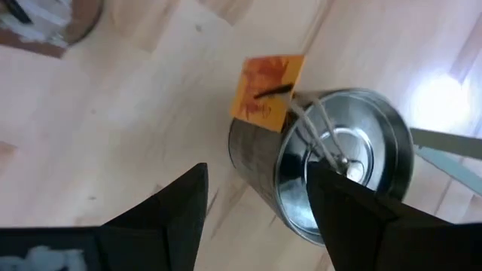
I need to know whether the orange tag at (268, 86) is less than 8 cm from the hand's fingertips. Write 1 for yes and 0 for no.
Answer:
1
